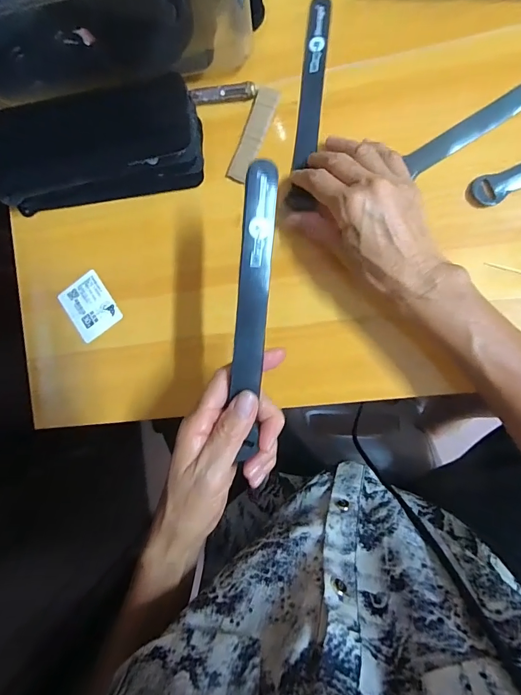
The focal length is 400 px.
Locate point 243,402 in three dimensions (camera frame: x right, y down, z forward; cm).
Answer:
(-1.1, 3.5, 26.4)

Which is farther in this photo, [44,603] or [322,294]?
[44,603]

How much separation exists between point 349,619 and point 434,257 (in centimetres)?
24.3

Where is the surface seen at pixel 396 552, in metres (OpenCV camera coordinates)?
(0.098, 0.147, 0.301)

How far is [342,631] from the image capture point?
0.240 m

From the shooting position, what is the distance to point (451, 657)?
0.230 metres

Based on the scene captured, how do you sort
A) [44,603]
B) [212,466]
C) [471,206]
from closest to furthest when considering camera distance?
1. [212,466]
2. [471,206]
3. [44,603]

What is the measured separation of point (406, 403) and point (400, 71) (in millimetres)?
558

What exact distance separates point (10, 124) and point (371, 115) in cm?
33.3

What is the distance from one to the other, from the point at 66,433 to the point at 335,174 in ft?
1.806

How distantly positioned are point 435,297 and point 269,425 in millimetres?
148

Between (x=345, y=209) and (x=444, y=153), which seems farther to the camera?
(x=444, y=153)

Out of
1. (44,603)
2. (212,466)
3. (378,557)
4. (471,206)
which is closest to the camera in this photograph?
(212,466)

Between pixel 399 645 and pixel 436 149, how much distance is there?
367mm

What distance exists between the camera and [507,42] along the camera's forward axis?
323 mm

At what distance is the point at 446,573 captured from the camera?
0.938 ft

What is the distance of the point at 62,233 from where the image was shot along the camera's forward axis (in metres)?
0.407

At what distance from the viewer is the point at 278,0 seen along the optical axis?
34.9cm

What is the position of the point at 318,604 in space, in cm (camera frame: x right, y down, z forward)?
(3.6, 16.0, 26.2)

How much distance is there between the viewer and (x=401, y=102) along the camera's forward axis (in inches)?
13.51

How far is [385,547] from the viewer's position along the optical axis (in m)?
0.308

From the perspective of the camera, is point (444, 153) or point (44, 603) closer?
point (444, 153)

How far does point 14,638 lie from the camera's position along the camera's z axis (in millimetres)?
553
